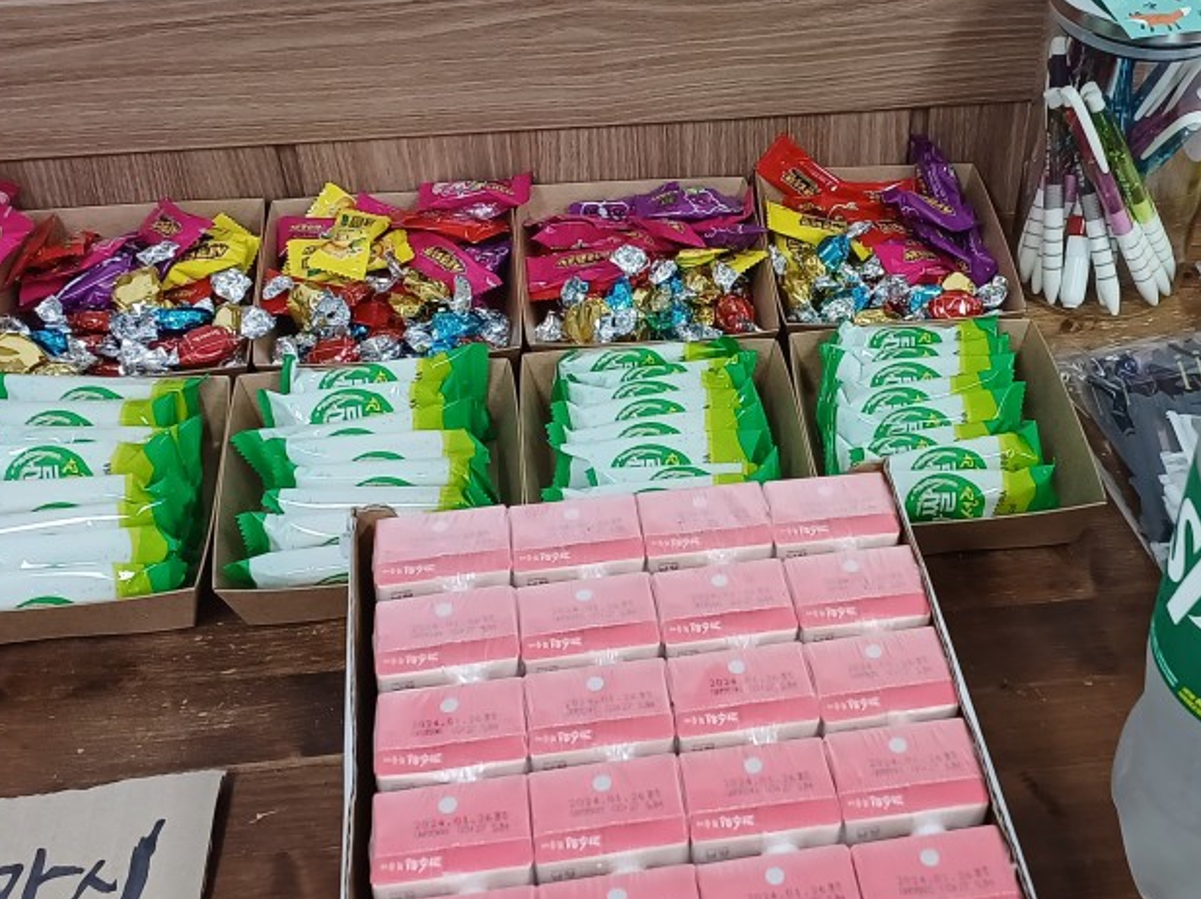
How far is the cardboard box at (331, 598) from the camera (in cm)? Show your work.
Endpoints: (215, 491), (523, 491)
Actual size ≈ 14.3 cm
Apparent size = 523 − 215 = 308 px
Focal length ≈ 1660 px
Depth = focal length × actual size / apparent size = 1660 × 14.3 / 308 = 77.1 cm
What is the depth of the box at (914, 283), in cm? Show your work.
Endpoints: (769, 261), (987, 245)
Actual size ≈ 12.1 cm
Apparent size = √((987 − 769)² + (261 − 245)²) = 219 px
Depth = focal length × actual size / apparent size = 1660 × 12.1 / 219 = 91.7 cm
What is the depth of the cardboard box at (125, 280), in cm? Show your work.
Endpoints: (0, 328), (270, 328)
Actual size ≈ 14.1 cm
Apparent size = 270 − 0 = 270 px
Depth = focal length × actual size / apparent size = 1660 × 14.1 / 270 = 86.7 cm
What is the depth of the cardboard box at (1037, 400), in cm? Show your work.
Endpoints: (810, 430), (1084, 430)
Actual size ≈ 13.4 cm
Apparent size = 1084 − 810 = 274 px
Depth = focal length × actual size / apparent size = 1660 × 13.4 / 274 = 81.2 cm
